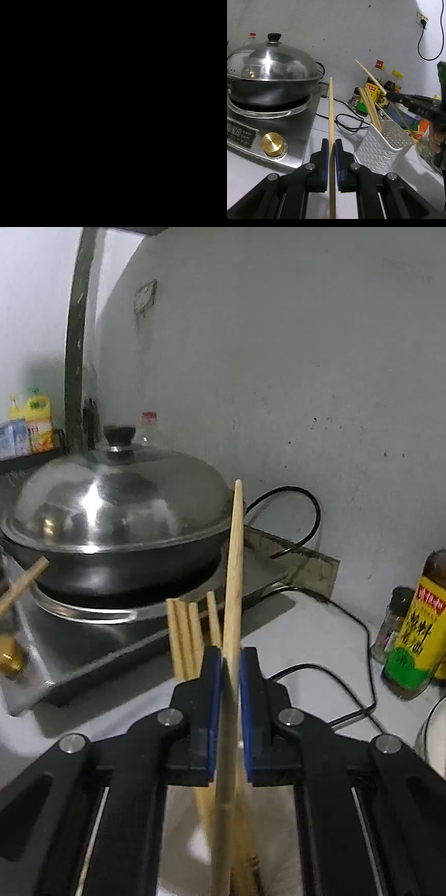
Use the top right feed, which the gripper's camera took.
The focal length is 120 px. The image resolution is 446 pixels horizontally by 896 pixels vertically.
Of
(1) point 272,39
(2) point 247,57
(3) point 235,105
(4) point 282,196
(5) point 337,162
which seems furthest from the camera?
(1) point 272,39

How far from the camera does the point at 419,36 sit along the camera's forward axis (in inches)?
19.01

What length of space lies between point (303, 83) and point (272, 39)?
0.181 metres

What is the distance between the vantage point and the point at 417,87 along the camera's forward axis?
629mm

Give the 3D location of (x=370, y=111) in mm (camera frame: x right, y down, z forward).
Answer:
(78, 4, 264)

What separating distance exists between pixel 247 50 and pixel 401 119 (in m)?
0.556

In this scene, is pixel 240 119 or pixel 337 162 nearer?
pixel 337 162

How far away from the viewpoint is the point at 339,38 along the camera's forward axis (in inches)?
19.83

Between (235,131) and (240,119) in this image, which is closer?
(235,131)

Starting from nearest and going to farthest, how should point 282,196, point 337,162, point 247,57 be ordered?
1. point 282,196
2. point 337,162
3. point 247,57

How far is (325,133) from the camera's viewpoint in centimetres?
37.9

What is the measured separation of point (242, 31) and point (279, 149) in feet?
2.332

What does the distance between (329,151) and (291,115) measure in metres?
0.187

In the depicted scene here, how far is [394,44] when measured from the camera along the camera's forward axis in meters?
0.517

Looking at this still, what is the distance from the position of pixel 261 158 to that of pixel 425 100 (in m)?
0.347

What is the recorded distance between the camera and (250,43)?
38.9 centimetres

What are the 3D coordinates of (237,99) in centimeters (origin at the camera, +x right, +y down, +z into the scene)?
(-21.8, -2.3, 19.8)

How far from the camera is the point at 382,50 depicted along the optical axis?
532 millimetres

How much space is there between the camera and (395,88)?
0.576m

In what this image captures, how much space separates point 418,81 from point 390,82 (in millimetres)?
258

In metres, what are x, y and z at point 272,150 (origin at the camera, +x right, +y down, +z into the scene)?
(-0.103, 0.066, 0.166)

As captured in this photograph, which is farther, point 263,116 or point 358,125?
point 358,125

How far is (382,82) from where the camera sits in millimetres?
607
